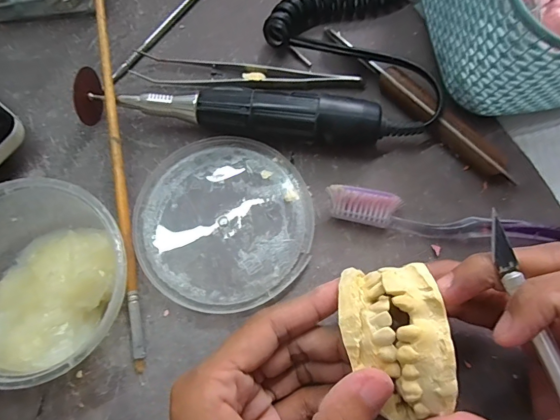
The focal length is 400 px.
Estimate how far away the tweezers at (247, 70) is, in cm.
25.4
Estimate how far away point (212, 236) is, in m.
0.23
